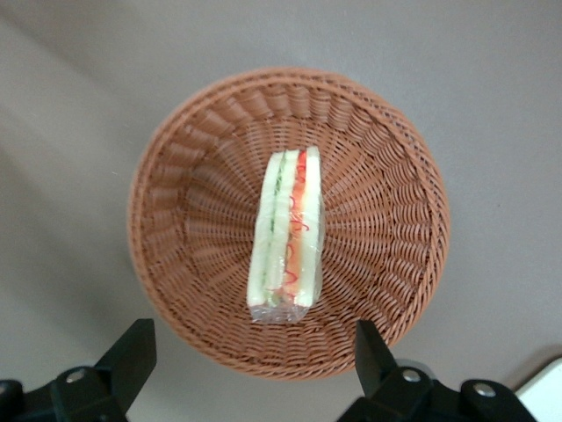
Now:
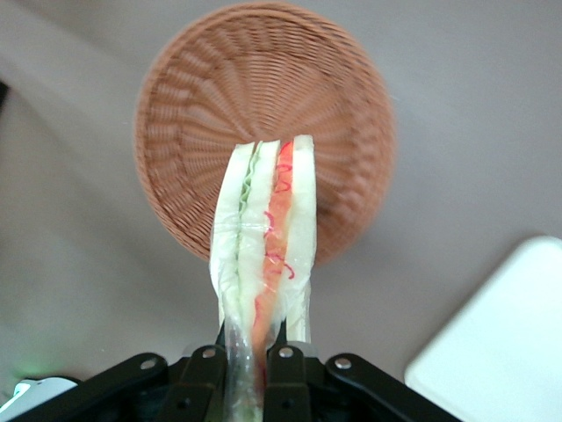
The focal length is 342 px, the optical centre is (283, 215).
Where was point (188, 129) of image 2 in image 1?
[194, 194]
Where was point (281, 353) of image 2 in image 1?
on the gripper
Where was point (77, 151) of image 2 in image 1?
[47, 198]
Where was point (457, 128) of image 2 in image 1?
[500, 229]
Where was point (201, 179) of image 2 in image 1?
[204, 253]
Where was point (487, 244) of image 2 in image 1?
[516, 352]
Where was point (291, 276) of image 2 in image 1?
moved
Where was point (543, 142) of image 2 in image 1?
out of view
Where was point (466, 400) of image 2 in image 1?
out of view
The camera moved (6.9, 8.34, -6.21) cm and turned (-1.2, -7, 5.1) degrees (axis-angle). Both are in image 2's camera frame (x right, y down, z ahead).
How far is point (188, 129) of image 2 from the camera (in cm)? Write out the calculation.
Match in image 1: (194, 194)
Lens distortion: small
Corrected for the turn = (194, 194) rotated by (1.2, 7, -5.1) degrees = (236, 193)
Shift in y = 193 - 129 = 64 px
Pixels from centre = 193 - 215 = -22 px
Depth = (focal length * move down - pixels from centre * move ahead) / shift = (342 * 8.34 - (-22) * (-6.21)) / 64 = (2852.28 - 136.62) / 64 = 2715.66 / 64 = 42.4 cm
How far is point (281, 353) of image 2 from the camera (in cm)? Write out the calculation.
Match in image 1: it moves with the camera, so can't triangulate
Depth: about 11.5 cm
